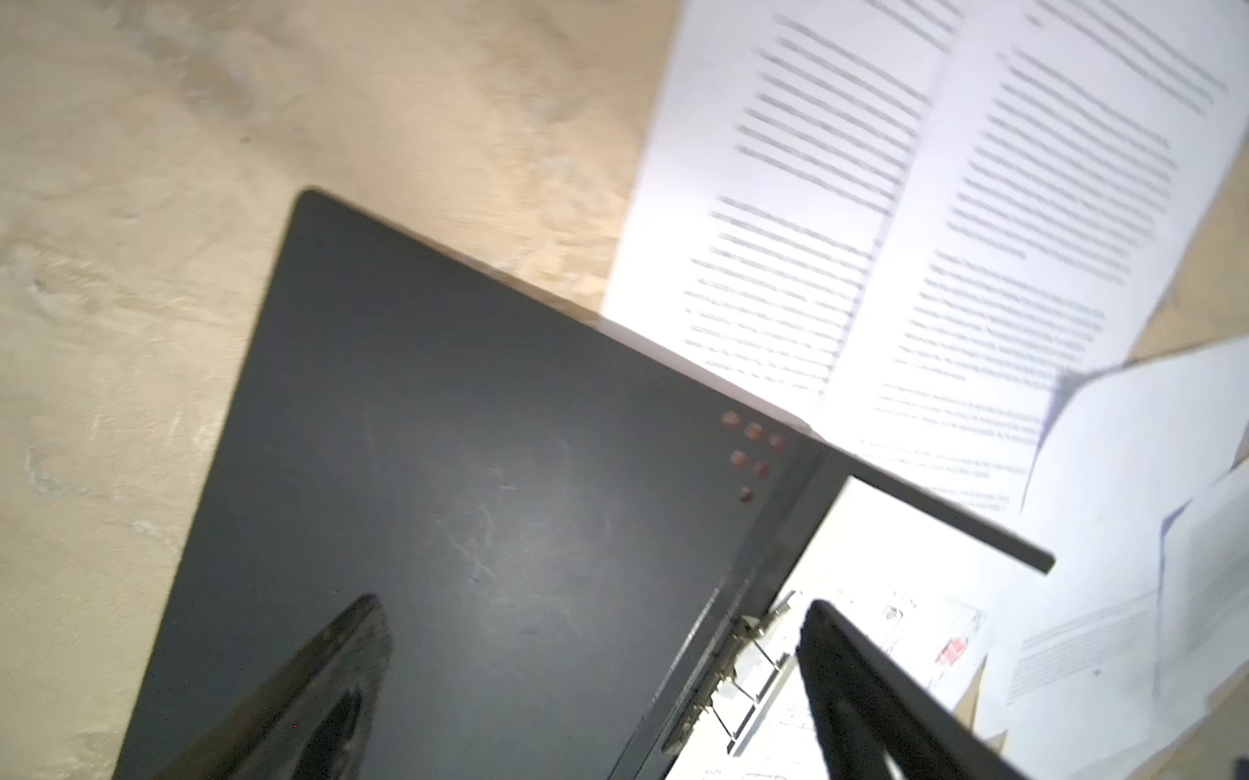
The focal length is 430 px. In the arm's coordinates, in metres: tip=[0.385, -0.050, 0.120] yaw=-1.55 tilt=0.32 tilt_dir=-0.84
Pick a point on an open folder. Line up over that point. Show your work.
Open folder: at (473, 405)
Where the gripper would land: (543, 437)
Gap right in the picture: about -0.030 m
Gap up in the picture: about 0.017 m
Picture right, in the arm's axes = (cos(yaw), sin(yaw)) = (cos(-1.55), sin(-1.55)) = (0.021, -1.000)
Picture up, in the arm's axes = (-sin(yaw), cos(yaw)) = (1.000, 0.021)
Move = gap right * picture right + gap up * picture up = -0.030 * (0.021, -1.000) + 0.017 * (1.000, 0.021) = (0.016, 0.030) m
Target = tip + move = (0.385, -0.050) + (0.016, 0.030) = (0.401, -0.020) m
Length of the move = sqrt(0.016^2 + 0.030^2) = 0.034 m
Lined up already (within 0.02 m)? 0.034 >= 0.02, so no
